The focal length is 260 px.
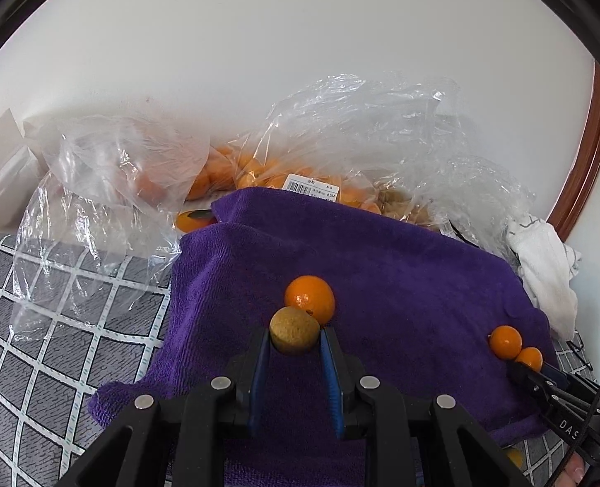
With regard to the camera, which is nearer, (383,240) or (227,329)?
(227,329)

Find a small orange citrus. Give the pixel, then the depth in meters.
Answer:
(310,299), 0.146 meters

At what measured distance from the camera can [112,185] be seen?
167 millimetres

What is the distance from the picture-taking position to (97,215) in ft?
0.52

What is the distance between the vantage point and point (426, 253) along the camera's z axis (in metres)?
0.24

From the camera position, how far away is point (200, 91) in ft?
0.91

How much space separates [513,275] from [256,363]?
0.33 meters

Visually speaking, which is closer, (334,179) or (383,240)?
(383,240)

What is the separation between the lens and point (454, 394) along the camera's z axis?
5.32 inches

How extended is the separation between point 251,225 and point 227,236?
0.102 feet

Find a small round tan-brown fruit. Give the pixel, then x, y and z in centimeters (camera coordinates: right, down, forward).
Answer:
[295,329], at (-0.2, 3.9, 11.1)

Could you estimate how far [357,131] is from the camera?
11.31 inches

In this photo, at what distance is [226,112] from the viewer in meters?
0.30

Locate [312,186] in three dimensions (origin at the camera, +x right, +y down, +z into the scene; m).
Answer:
(0.013, -0.060, 0.264)

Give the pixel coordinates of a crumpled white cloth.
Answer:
[546,268]

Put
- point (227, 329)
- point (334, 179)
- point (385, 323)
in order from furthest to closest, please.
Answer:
1. point (334, 179)
2. point (385, 323)
3. point (227, 329)

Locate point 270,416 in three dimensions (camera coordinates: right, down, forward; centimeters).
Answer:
(-1.4, 8.2, 10.1)

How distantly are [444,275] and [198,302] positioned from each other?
9.51 inches

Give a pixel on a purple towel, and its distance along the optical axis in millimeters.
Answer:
(401,272), 229 millimeters

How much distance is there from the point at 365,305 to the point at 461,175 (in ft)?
0.85

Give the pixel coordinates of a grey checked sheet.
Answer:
[49,314]

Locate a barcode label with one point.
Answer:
[310,188]

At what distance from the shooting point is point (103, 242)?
154mm
